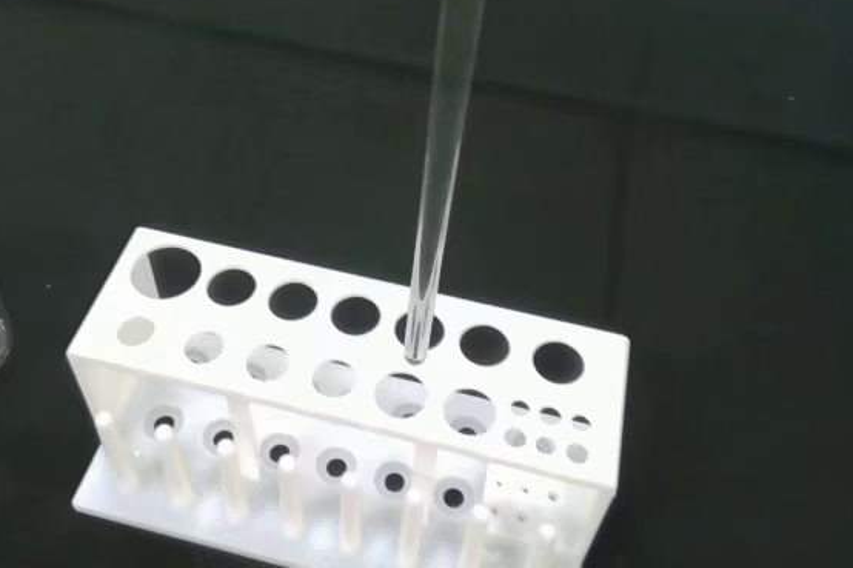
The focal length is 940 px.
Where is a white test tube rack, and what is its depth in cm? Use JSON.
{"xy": [359, 414], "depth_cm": 38.1}
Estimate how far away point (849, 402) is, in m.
0.500
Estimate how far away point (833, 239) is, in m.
0.573
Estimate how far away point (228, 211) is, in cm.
56.8
